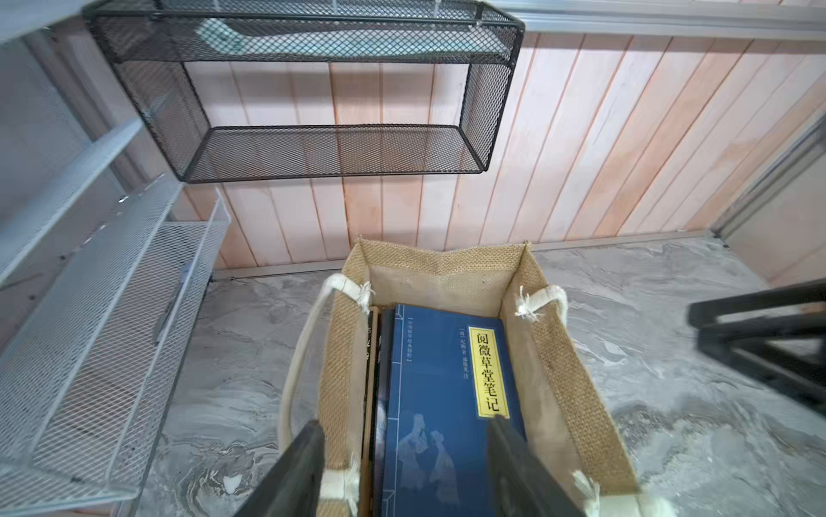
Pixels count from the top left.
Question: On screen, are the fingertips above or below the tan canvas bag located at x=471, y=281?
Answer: The fingertips appear below the tan canvas bag located at x=471, y=281 in the photo.

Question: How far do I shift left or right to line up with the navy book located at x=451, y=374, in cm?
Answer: About 4.6cm to the right, I think.

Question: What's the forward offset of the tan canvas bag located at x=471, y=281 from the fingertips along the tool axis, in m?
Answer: Approx. 0.198m.

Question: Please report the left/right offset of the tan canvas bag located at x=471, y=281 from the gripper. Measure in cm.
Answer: Roughly 6.9cm to the right for the tan canvas bag located at x=471, y=281.

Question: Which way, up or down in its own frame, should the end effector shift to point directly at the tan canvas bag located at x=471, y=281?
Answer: In the gripper's own frame, pointing straight at the tan canvas bag located at x=471, y=281 requires the gripper to move down.

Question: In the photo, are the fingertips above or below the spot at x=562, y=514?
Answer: In the photo, the fingertips are above the spot at x=562, y=514.

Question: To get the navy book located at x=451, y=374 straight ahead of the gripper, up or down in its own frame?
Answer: For pointing at the navy book located at x=451, y=374, the required vertical shift in gripper coordinates is down.

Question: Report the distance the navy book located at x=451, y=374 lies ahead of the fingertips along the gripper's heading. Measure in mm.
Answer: 147mm more.

